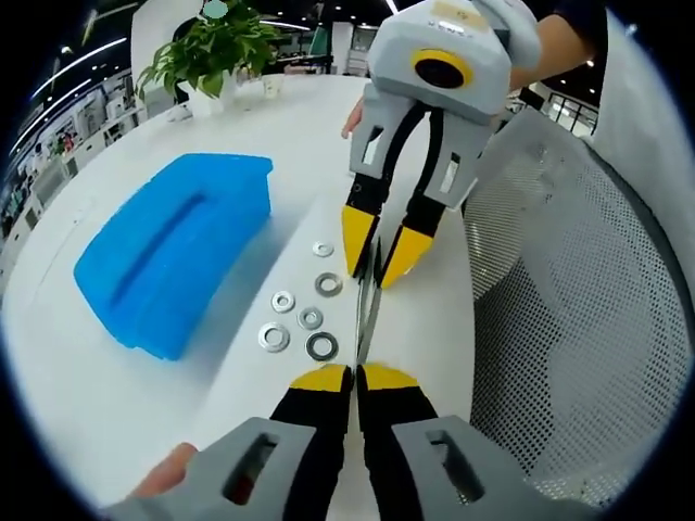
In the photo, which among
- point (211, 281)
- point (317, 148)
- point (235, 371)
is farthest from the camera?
point (317, 148)

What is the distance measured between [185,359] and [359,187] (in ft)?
0.518

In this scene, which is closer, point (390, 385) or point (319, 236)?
point (390, 385)

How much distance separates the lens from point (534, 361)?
0.131 metres

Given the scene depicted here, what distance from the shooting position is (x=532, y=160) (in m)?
0.188

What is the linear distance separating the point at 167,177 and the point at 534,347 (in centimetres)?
37.1

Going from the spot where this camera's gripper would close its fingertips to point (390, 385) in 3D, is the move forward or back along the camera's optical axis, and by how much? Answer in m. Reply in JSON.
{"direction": "back", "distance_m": 0.032}

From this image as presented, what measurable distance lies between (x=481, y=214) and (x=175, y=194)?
34.9 centimetres

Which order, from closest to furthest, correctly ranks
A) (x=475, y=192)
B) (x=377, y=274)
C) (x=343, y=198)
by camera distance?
(x=377, y=274) → (x=343, y=198) → (x=475, y=192)

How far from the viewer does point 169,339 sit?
98 mm

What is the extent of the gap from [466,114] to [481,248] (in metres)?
0.166

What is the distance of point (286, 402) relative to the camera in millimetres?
68

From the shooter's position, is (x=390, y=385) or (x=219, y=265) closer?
(x=390, y=385)

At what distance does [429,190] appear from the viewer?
0.125m

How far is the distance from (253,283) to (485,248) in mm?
233

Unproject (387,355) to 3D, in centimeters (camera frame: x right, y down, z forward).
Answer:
(2.1, 5.7, 12.9)

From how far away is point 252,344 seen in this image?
0.124 meters

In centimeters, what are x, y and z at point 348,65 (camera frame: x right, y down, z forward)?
(-9.9, -511.5, 435.4)

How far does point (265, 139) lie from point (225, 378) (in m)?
0.345

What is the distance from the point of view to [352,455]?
0.090 meters

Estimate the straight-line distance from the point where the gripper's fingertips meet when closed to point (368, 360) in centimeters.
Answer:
1.3

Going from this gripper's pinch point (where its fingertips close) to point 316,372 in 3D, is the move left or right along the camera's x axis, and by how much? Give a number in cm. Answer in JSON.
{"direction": "left", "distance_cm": 2.0}

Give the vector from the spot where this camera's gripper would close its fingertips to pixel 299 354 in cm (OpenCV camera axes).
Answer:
(-3.5, -0.4, 1.0)

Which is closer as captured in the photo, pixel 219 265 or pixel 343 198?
pixel 219 265

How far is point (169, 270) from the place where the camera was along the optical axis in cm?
9.1

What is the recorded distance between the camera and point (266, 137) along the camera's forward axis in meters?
0.322

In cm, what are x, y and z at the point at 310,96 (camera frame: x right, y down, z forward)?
(-13.2, -52.3, 57.8)
